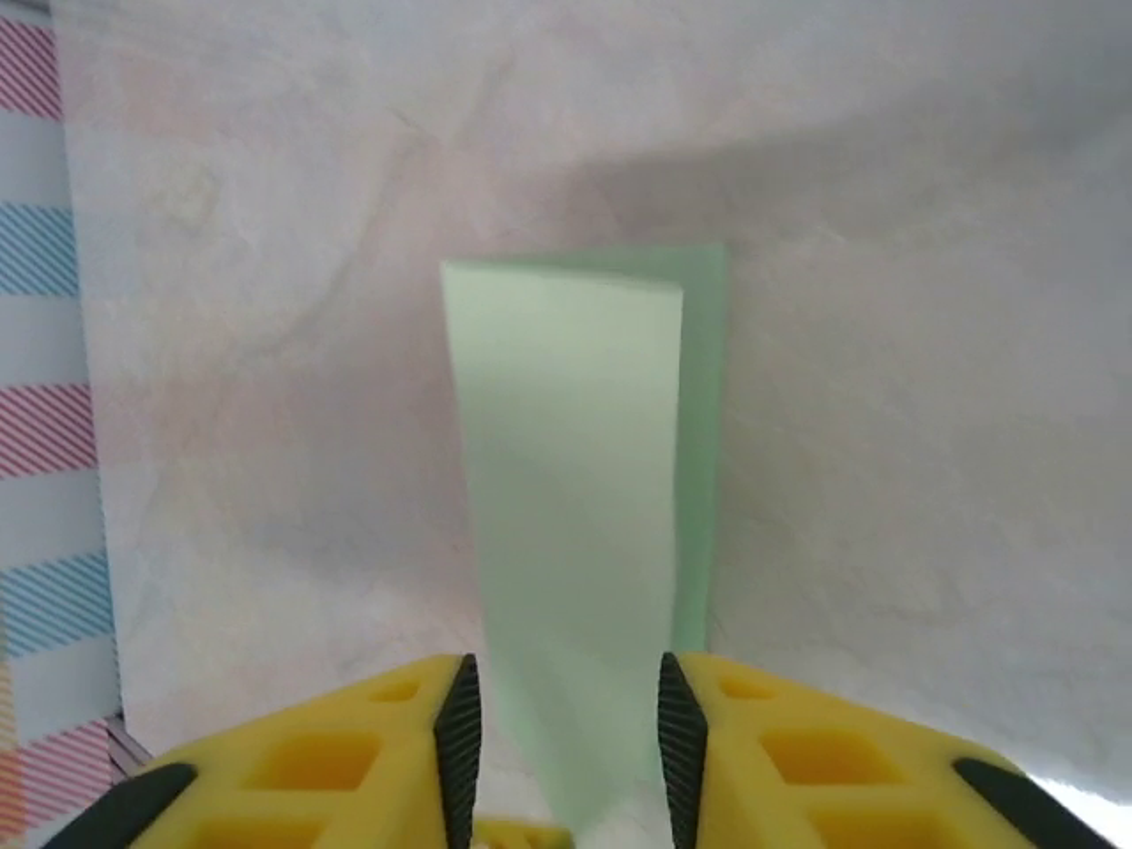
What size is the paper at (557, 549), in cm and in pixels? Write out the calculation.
Actual size ~ 21.7 cm
Edges: (552, 806), (563, 271)
Size in the image = sqrt((563 - 552)**2 + (806 - 271)**2) = 535 px
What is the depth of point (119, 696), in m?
0.731
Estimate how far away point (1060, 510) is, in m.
0.162
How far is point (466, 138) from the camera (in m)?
0.284
